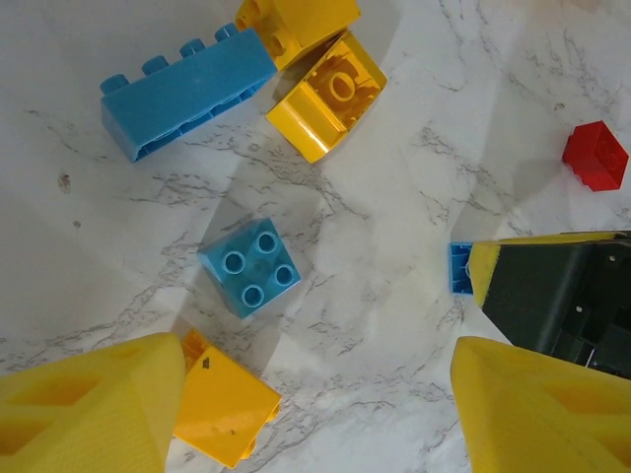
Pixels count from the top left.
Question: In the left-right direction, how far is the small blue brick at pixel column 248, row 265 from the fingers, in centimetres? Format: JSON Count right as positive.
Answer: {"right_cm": -2.9}

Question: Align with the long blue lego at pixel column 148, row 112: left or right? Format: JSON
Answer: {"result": "left"}

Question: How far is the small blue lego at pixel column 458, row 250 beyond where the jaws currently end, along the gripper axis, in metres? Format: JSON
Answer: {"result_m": 0.137}

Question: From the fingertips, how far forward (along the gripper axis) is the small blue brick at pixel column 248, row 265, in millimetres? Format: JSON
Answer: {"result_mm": 65}

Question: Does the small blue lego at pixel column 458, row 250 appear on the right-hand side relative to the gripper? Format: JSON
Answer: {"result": true}

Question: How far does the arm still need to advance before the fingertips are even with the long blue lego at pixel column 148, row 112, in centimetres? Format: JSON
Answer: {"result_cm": 6.5}

